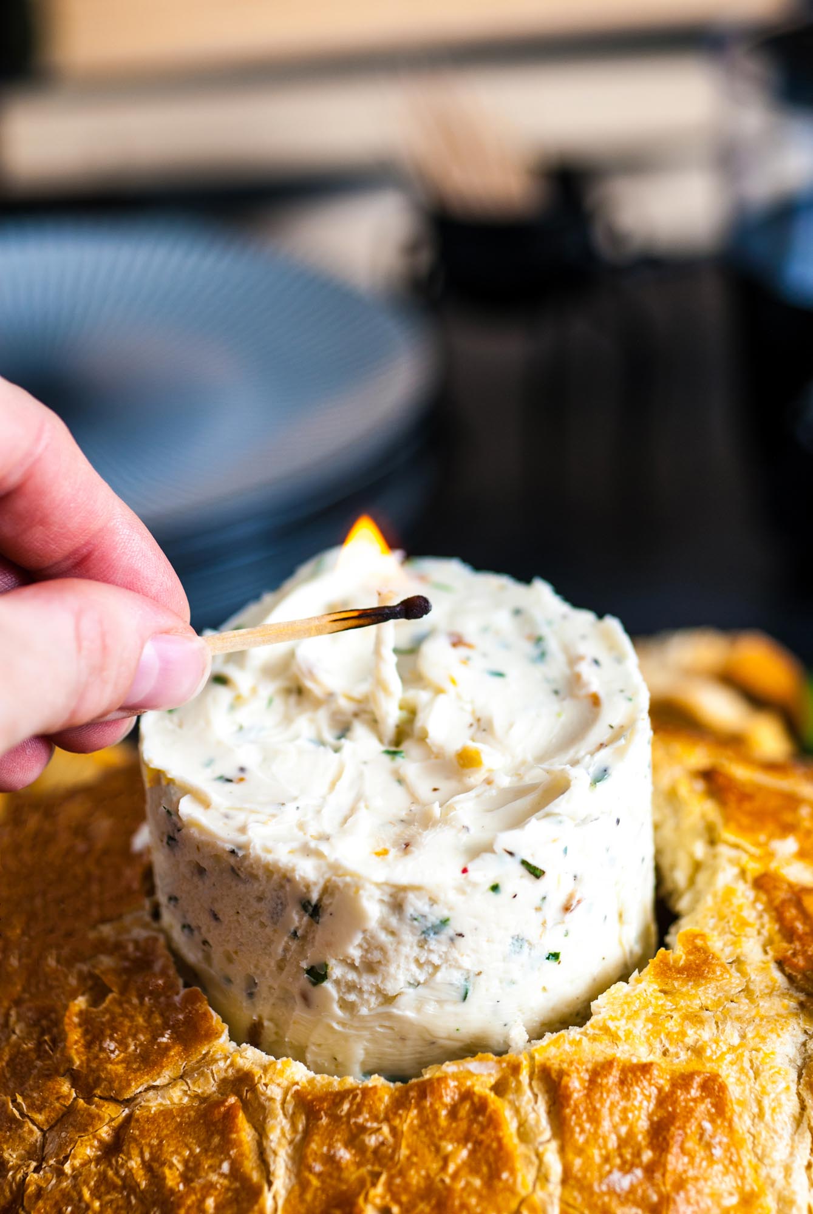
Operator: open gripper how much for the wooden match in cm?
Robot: roughly 0.2 centimetres
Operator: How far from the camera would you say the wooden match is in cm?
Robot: roughly 24.3 centimetres
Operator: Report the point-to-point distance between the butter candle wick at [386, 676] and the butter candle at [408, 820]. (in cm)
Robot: roughly 2.2 centimetres
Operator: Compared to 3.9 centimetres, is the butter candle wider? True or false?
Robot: true
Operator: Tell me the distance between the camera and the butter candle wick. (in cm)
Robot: roughly 25.6 centimetres
